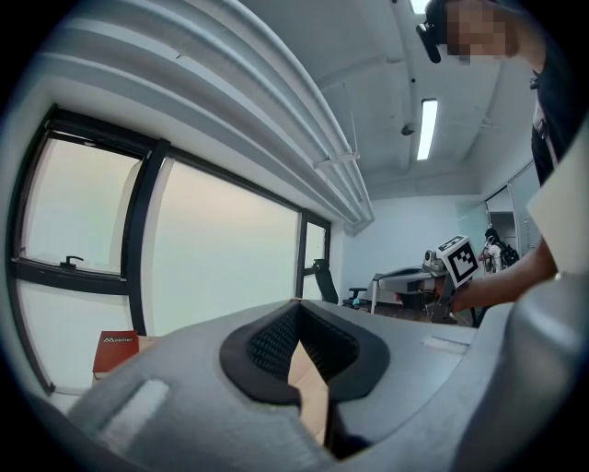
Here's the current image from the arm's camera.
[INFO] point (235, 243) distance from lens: 1.14 m
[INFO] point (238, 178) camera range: 1.09 m
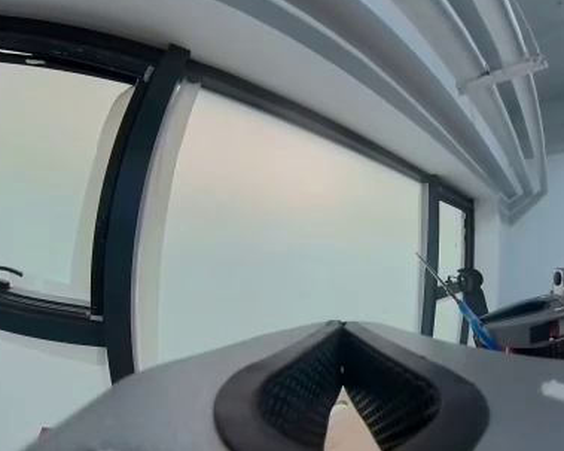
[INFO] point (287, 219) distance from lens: 0.93 m
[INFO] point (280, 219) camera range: 0.91 m
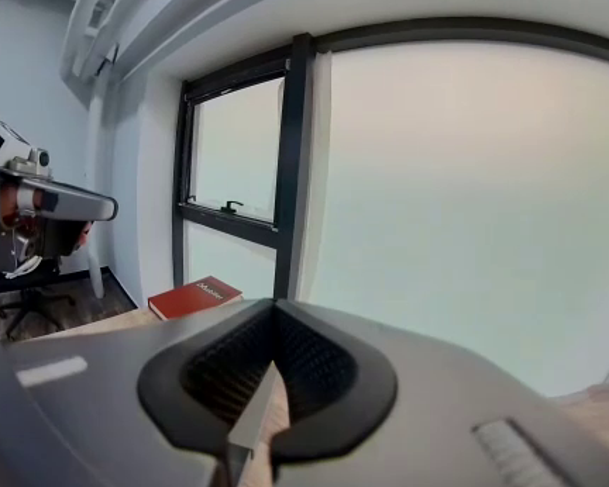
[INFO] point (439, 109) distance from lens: 0.59 m
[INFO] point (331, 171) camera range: 0.83 m
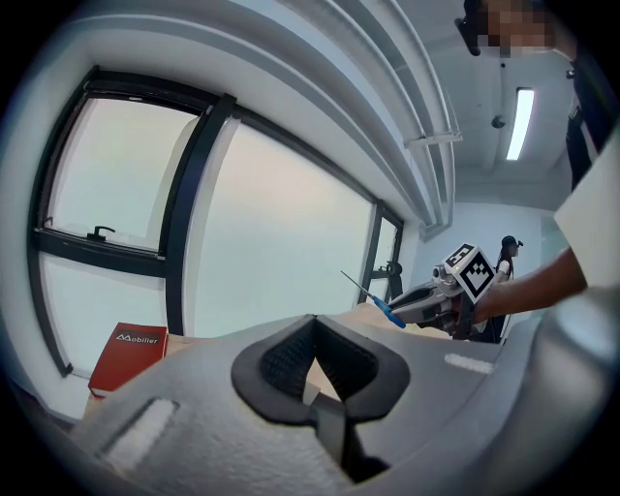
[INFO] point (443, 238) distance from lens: 2.29 m
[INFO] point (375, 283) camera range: 1.80 m
